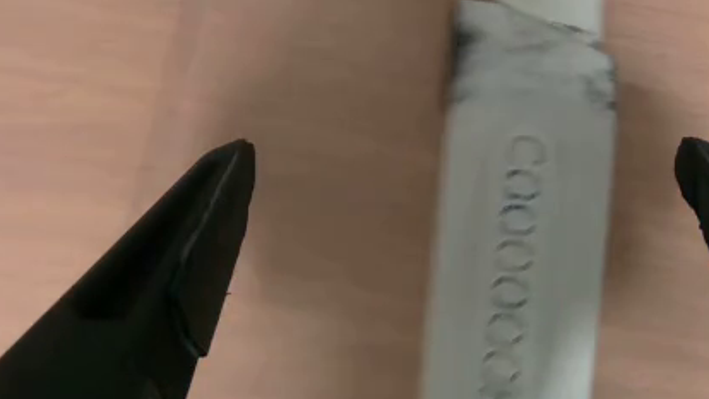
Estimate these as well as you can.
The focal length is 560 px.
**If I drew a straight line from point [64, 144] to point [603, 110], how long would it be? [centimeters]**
13.7 centimetres

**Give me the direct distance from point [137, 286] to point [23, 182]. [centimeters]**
Best guess: 8.4 centimetres.

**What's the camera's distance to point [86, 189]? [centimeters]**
15.1 centimetres or so.

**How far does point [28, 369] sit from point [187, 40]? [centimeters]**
Looks like 10.2 centimetres.

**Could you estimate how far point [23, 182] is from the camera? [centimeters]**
About 15.3 centimetres.

